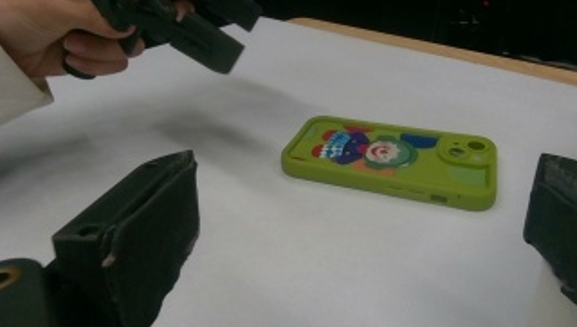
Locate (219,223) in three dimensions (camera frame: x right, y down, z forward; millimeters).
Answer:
(-44, 38, 258)

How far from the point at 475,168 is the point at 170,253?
234 millimetres

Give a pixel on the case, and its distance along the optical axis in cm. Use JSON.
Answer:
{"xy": [388, 159], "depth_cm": 27.8}

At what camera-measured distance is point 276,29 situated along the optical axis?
2.020 feet

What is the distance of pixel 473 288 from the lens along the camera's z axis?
0.195m

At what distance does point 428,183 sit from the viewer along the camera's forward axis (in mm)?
253

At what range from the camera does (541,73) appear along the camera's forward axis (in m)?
0.448

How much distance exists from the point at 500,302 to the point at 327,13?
1.645 m

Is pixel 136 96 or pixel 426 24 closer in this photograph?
pixel 136 96

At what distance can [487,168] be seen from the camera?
0.839 feet

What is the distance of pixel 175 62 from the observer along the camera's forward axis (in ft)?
1.713

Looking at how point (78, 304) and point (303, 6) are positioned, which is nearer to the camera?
point (78, 304)

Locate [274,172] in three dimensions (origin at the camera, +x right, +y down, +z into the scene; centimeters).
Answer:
(-0.9, 0.7, 29.8)

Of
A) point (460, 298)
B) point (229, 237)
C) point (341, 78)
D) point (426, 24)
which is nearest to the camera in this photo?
point (460, 298)

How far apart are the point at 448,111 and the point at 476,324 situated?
21.9cm

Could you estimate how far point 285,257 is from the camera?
22.8cm

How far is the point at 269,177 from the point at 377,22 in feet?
4.766

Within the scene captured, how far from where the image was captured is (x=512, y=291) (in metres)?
0.191
